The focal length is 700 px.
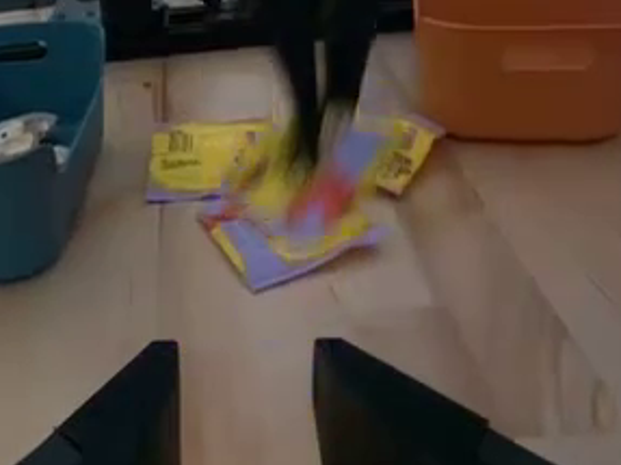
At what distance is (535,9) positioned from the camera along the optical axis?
1.943ft

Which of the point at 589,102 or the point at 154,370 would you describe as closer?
the point at 154,370

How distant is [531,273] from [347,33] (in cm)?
16.9

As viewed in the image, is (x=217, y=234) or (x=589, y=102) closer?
(x=217, y=234)

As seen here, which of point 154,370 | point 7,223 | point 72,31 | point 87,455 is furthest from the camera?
point 72,31

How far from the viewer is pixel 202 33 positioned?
0.613 m

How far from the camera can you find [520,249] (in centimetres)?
38.5

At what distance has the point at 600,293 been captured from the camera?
14.06 inches

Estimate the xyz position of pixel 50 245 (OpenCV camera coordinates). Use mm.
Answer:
(-138, 7, 357)

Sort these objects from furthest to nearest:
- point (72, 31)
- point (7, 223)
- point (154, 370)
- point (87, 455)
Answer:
point (72, 31)
point (7, 223)
point (154, 370)
point (87, 455)

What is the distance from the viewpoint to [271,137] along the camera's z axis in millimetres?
475

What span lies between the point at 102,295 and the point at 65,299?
0.063 ft

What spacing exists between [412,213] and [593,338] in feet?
0.387

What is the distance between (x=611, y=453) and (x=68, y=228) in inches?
10.87

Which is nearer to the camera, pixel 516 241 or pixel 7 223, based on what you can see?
pixel 7 223

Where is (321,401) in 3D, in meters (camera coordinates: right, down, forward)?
(0.001, 0.024, 0.101)

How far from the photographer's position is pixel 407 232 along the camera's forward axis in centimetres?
39.7

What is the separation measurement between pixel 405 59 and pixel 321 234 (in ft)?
0.849

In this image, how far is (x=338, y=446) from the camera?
0.093 metres

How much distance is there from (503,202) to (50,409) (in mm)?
272

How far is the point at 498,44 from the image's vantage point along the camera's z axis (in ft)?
1.406

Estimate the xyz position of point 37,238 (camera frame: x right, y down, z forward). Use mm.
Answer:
(-141, 3, 345)

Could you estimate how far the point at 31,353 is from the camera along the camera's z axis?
0.314 meters
